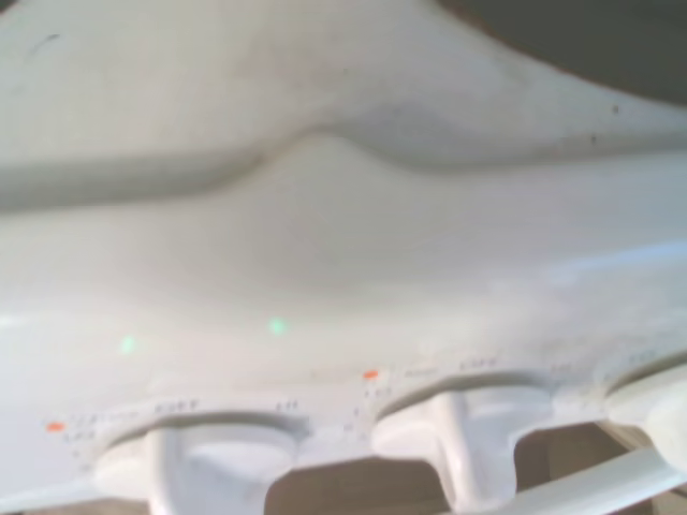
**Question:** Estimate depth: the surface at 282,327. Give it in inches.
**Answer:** 4.8in

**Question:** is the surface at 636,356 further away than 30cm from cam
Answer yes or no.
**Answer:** no

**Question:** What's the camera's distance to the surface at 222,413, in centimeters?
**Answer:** 15.1cm

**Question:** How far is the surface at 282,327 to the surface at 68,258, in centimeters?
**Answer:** 3.9cm

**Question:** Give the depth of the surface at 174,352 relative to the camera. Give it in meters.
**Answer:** 0.121m

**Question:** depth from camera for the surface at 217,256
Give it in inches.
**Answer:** 4.5in

